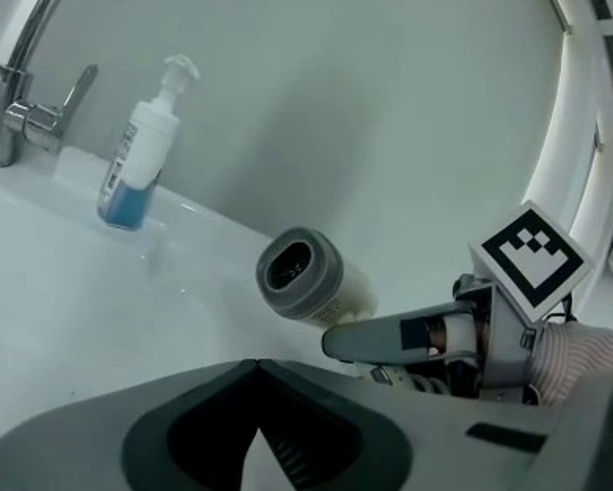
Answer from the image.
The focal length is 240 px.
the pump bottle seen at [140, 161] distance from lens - 171mm.
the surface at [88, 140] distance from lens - 278mm.
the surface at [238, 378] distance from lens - 83mm.
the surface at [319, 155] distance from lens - 453mm.
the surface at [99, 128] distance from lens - 281mm.
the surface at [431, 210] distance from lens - 621mm.
